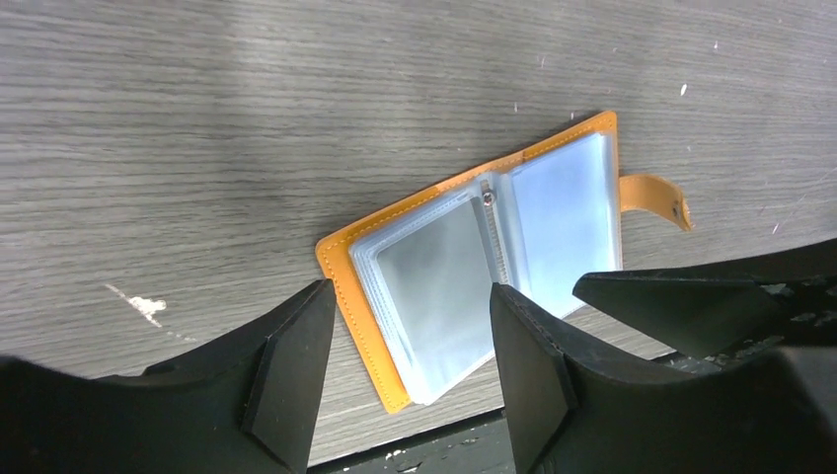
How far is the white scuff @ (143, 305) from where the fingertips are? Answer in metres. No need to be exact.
0.09 metres in a straight line.
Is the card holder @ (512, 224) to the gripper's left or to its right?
It's right for the card holder @ (512, 224).
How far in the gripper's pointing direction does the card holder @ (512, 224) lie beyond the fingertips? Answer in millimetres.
I'd say 49 millimetres.
